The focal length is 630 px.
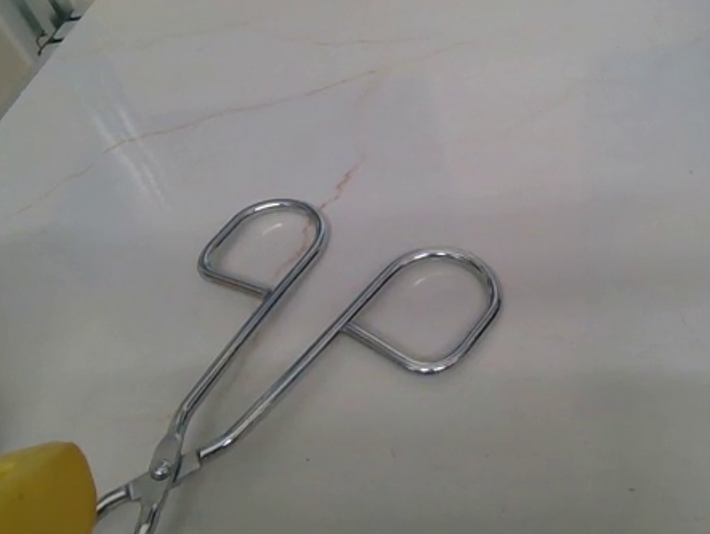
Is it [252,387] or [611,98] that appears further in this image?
[611,98]

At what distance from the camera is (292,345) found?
0.658 feet

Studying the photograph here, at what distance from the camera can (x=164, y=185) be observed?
273mm

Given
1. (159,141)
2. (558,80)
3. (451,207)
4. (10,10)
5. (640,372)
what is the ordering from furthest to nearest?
1. (10,10)
2. (159,141)
3. (558,80)
4. (451,207)
5. (640,372)

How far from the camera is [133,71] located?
13.71 inches

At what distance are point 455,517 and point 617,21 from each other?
226mm

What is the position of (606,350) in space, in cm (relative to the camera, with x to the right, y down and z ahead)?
(7.0, 2.3, 17.2)

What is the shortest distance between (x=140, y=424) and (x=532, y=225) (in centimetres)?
13.9

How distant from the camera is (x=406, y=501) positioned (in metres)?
0.161

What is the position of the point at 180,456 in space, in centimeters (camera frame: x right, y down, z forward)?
(-4.9, 5.3, 18.4)

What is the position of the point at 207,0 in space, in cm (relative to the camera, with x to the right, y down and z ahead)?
(-9.0, -16.4, 38.5)

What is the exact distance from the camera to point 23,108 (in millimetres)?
351

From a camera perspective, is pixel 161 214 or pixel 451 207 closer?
pixel 451 207

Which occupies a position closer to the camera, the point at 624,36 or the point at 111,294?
the point at 111,294

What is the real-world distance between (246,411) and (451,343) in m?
0.064

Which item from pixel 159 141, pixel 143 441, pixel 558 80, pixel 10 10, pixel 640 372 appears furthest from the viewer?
pixel 10 10

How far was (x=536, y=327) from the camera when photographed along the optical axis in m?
0.183

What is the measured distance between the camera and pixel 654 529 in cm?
14.1

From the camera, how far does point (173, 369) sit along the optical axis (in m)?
0.206

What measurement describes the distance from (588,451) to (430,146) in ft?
0.437

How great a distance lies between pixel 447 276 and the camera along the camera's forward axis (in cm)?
20.3

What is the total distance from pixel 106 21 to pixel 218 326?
0.921ft

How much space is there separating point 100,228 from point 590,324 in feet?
0.641
